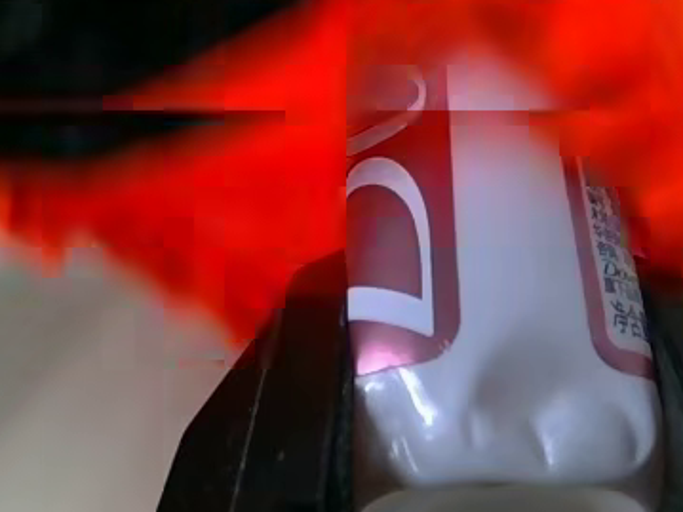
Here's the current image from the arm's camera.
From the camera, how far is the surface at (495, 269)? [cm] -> 6.9 cm
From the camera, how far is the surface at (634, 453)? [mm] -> 62 mm
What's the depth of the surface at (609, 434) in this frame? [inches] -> 2.5 in
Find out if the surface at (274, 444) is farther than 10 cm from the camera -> no
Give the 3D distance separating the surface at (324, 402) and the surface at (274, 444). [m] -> 0.005 m
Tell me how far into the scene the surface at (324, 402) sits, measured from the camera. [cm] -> 6.4 cm
